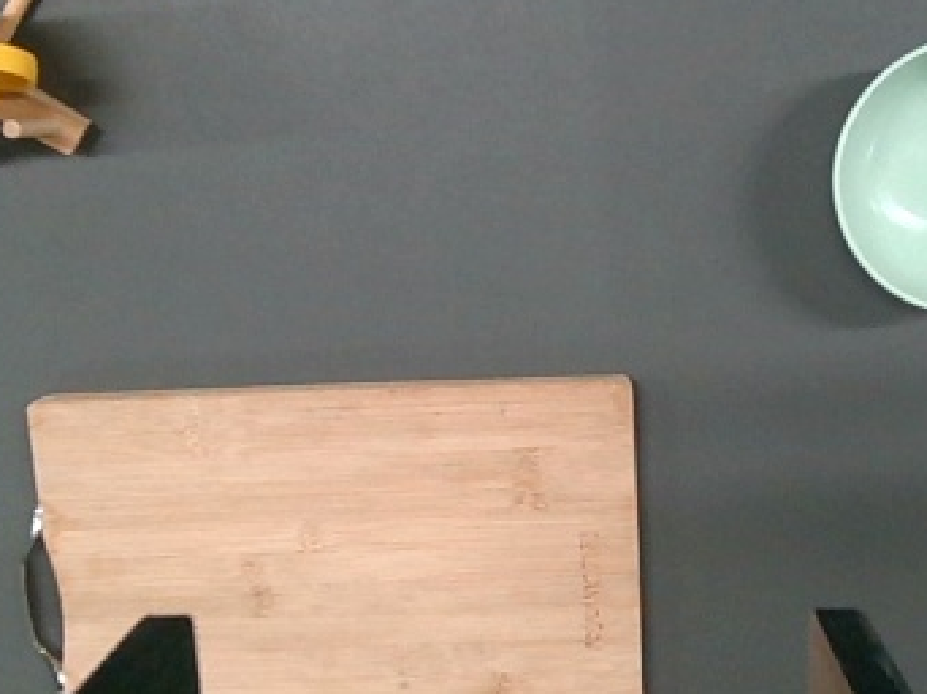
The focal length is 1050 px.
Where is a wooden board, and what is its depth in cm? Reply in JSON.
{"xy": [399, 562], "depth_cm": 58.2}
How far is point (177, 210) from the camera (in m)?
0.567
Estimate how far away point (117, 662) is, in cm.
13.3
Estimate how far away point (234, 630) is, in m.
0.591
